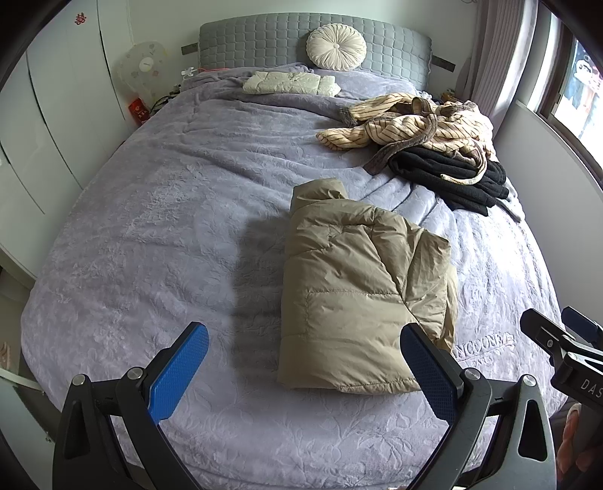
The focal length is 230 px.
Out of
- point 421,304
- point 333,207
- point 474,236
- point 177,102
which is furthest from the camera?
point 177,102

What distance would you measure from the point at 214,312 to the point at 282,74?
1263mm

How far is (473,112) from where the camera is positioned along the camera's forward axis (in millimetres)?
578

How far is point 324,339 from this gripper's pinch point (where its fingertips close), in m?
0.19

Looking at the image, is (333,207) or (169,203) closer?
(333,207)

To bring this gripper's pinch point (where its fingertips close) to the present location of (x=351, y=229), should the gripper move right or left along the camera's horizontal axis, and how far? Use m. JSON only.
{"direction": "right", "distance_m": 0.082}

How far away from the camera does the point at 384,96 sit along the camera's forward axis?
30.15 inches

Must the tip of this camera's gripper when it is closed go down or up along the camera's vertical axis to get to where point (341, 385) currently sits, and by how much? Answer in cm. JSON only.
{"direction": "down", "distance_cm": 13.5}

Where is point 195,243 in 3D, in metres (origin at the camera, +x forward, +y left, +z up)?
(0.521, 0.264, 0.035)

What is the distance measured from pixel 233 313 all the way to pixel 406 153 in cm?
64.5

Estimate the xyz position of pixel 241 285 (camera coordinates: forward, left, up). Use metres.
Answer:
(0.466, 0.128, -0.058)

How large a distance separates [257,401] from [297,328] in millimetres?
158

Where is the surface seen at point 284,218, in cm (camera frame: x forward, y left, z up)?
(57.2, 4.8, 9.7)

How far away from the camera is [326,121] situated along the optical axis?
34.55 inches

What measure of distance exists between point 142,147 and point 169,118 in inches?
11.72

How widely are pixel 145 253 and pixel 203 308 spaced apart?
0.24 metres

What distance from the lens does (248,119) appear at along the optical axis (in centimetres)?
88.5

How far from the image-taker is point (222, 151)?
0.73 metres

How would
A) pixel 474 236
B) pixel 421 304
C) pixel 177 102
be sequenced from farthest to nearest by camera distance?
pixel 177 102 → pixel 474 236 → pixel 421 304

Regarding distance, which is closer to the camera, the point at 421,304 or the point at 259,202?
the point at 421,304

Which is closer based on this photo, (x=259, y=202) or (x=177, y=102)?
(x=259, y=202)

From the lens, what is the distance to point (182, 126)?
0.87 metres

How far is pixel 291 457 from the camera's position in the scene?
0.28 m

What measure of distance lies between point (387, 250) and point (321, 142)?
553 millimetres

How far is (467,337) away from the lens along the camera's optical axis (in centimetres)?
39.6

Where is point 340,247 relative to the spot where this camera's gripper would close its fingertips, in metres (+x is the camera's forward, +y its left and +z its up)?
(0.240, -0.059, 0.051)

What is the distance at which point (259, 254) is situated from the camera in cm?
51.1
